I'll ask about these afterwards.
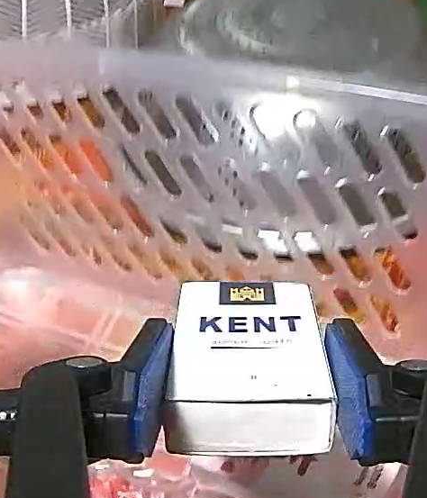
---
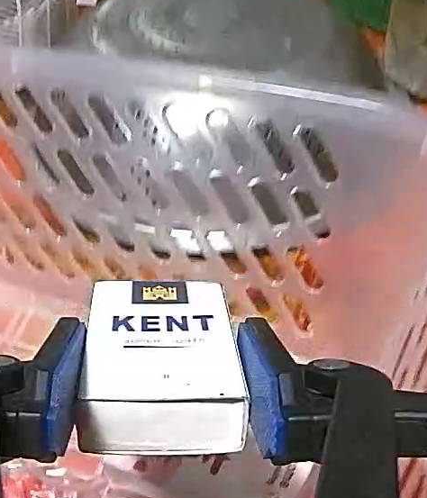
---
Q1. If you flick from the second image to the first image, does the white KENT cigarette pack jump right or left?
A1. right

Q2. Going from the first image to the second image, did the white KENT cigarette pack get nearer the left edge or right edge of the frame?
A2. left edge

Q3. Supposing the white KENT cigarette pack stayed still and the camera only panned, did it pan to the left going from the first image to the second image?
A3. no

